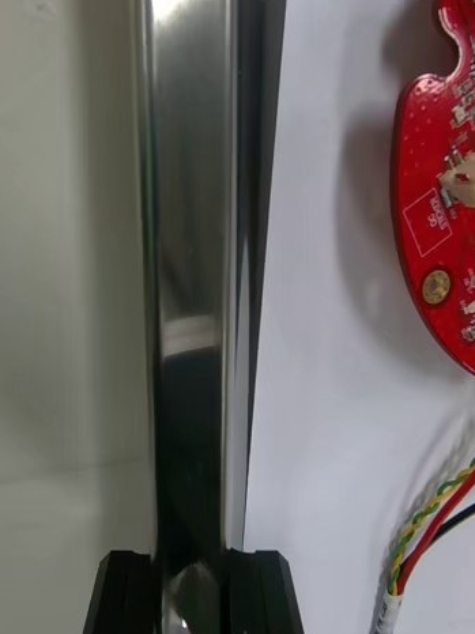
What's nearer the camera in this picture, pixel x=388, y=366 or pixel x=59, y=128? Answer in JSON.
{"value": "pixel x=59, y=128"}
Let me know the depth of pixel x=381, y=568. (Unit: inches) Answer in JSON.
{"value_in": 5.7}
How long would a straight line from pixel x=445, y=489 to pixel x=59, y=128 be? (Unit: inches) Answer in JSON.
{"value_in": 4.9}
Does the camera see pixel x=94, y=312 from a shorter distance than pixel x=445, y=489? Answer in JSON.
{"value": true}
What's the 3D distance pixel x=358, y=23 to pixel x=94, y=312? (Unit: inches) Answer in JSON.
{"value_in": 2.7}
